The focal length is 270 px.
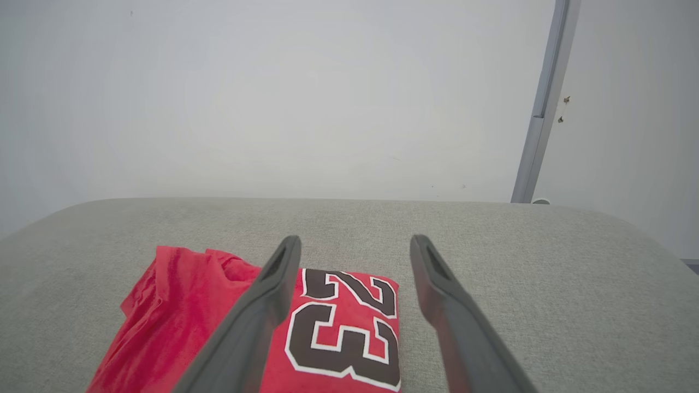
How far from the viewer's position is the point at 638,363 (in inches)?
7.34

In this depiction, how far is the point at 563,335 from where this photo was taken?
210 mm

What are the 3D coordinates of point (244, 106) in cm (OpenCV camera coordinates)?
(-22.4, -19.1, 58.3)

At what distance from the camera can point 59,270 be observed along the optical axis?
1.104ft

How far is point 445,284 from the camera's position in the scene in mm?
80

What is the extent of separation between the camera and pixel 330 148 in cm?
60.3

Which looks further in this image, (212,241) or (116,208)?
(116,208)

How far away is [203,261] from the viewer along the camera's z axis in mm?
231

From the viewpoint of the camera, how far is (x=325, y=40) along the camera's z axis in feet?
1.63

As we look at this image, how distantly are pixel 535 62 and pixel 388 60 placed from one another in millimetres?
257

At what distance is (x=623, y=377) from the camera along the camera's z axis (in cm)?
17.9

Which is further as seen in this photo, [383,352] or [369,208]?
[369,208]

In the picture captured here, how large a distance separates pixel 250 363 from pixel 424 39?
0.54 meters

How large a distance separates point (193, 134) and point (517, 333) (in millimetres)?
699

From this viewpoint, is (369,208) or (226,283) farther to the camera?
(369,208)

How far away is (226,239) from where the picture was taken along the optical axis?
1.190ft

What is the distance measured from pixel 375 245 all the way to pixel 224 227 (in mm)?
225

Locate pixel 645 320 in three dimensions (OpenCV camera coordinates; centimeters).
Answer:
(25.1, 10.6, 21.5)

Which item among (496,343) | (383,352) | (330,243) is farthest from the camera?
(330,243)

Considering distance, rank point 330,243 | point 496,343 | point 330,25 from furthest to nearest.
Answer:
point 330,25, point 330,243, point 496,343

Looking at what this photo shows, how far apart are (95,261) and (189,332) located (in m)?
0.26

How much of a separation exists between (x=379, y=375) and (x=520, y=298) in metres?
0.16

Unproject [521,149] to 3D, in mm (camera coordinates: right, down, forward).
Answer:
(349, -90, 543)
